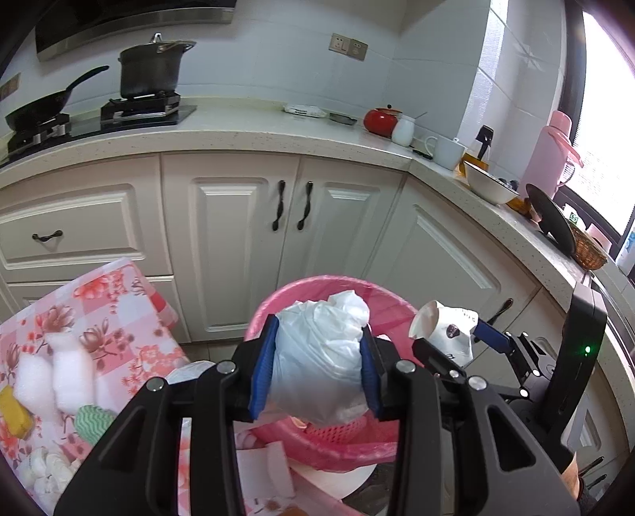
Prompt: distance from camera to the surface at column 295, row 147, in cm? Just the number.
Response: 44.1

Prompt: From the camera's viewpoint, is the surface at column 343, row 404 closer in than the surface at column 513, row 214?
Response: Yes.

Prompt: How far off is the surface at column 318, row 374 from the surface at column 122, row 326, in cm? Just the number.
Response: 31.4

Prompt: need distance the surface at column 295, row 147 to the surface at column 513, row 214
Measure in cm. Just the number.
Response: 52.0

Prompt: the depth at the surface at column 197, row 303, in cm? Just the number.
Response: 66.0

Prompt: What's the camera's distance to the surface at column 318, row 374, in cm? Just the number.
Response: 9.4

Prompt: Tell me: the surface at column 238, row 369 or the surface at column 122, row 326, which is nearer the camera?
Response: surface at column 238, row 369

